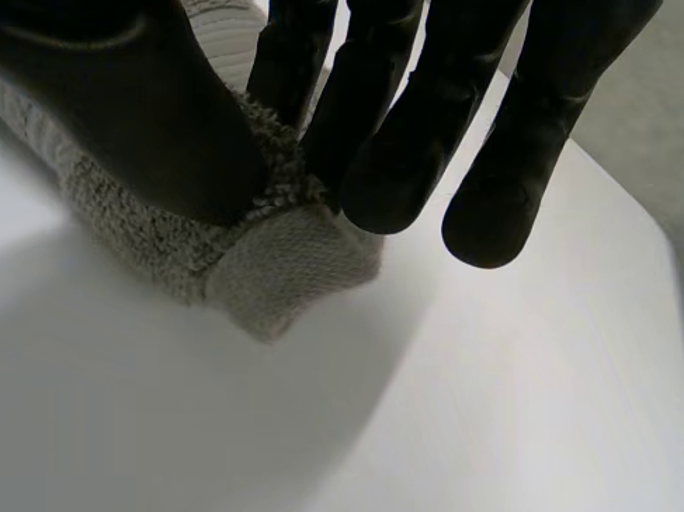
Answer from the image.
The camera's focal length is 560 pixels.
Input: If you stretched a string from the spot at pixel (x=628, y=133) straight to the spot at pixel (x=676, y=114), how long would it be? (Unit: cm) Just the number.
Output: 4.4
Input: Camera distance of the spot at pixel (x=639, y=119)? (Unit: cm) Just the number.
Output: 57.8
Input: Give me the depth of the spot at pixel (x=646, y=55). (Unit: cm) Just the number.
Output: 55.4
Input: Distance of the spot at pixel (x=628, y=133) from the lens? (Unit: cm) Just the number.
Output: 58.7
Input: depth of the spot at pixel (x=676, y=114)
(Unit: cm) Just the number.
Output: 56.3
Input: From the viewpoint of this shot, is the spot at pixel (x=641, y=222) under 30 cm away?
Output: no
